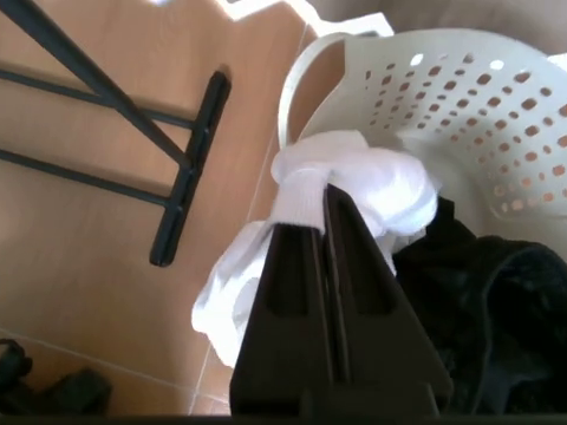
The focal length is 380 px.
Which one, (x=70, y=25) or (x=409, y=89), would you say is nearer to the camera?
(x=409, y=89)

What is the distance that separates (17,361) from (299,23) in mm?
789

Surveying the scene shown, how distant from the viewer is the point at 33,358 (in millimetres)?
740

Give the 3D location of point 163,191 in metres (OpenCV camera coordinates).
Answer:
(-0.241, -0.042, 0.776)

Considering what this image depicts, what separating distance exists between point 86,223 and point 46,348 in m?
0.253

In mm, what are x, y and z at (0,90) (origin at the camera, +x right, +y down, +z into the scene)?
(-610, -264, 824)

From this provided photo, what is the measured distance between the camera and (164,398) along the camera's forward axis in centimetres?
72.0

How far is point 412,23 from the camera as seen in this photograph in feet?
2.347

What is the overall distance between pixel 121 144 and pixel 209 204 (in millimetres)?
228

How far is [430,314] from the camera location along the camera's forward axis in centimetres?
41.0

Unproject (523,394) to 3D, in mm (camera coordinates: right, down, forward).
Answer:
(238, 180, 374)

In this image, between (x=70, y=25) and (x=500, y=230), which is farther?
(x=70, y=25)

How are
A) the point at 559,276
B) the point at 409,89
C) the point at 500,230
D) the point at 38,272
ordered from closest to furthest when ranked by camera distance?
1. the point at 559,276
2. the point at 409,89
3. the point at 500,230
4. the point at 38,272

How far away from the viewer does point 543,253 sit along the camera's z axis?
0.362 m

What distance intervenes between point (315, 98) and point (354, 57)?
35.4 centimetres

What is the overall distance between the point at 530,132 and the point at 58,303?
2.877 ft

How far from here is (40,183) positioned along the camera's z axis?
79.0 centimetres

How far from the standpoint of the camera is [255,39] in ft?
2.677

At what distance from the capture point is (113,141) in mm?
796

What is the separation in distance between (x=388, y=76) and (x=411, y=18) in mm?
283

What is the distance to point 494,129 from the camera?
599mm

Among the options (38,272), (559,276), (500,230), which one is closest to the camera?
(559,276)

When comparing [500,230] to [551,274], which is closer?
[551,274]
